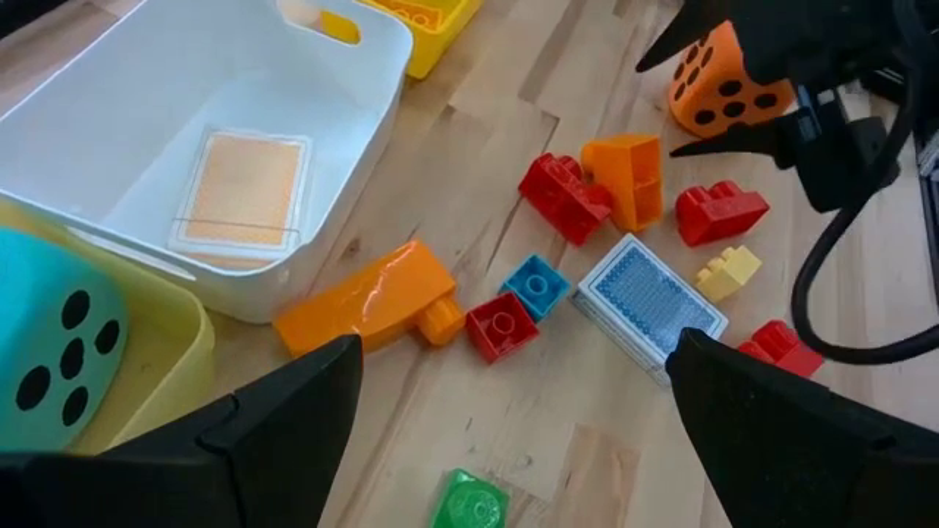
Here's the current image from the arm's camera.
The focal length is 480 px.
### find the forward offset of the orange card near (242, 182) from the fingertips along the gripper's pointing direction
18.6 centimeters

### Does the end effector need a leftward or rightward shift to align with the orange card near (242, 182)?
left

